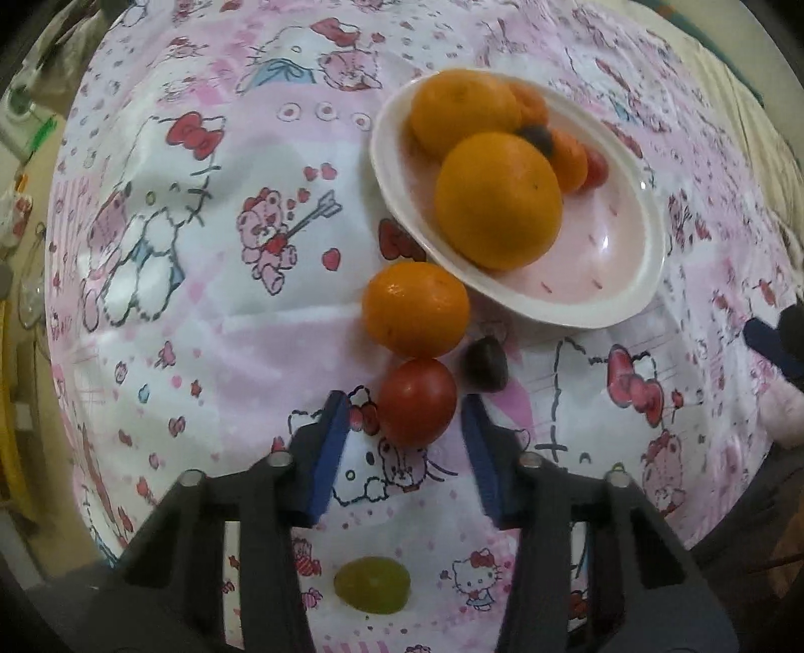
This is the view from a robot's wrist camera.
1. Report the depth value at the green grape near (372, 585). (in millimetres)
91mm.
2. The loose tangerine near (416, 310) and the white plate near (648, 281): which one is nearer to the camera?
I'd say the loose tangerine.
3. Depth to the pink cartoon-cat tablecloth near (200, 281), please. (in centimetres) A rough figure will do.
Close to 12cm.
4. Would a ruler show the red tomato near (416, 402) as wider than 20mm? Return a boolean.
True
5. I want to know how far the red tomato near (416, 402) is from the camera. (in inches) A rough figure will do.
The red tomato near (416, 402) sits about 4in away.
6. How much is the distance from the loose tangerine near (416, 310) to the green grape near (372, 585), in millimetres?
About 114mm apart.
